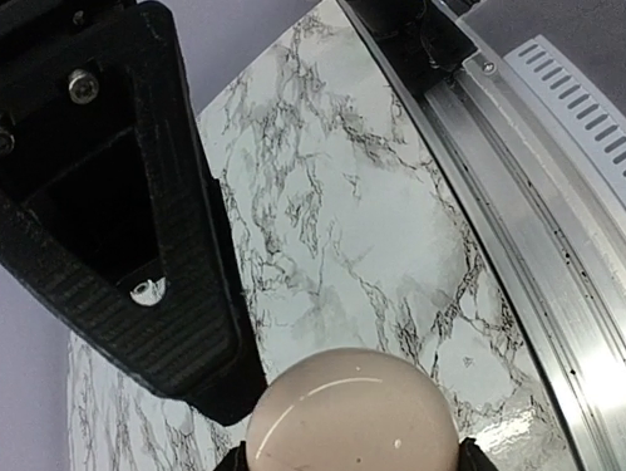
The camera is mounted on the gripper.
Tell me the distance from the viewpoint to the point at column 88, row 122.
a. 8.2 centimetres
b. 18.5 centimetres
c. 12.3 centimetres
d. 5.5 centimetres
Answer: a.
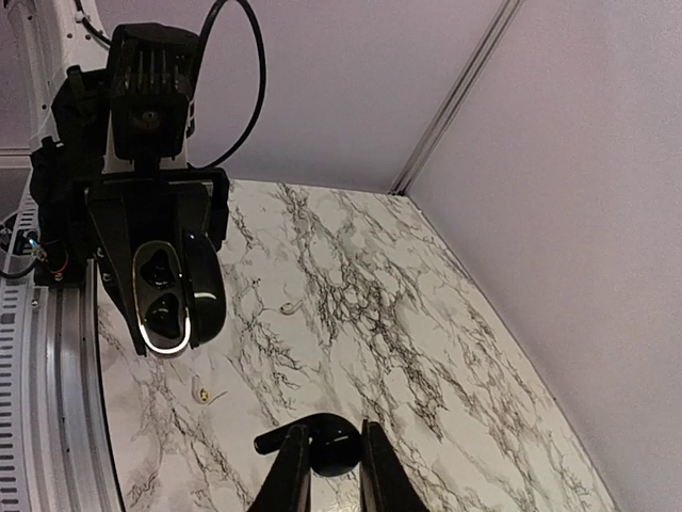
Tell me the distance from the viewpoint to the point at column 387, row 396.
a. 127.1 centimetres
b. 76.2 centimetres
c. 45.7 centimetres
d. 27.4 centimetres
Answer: c.
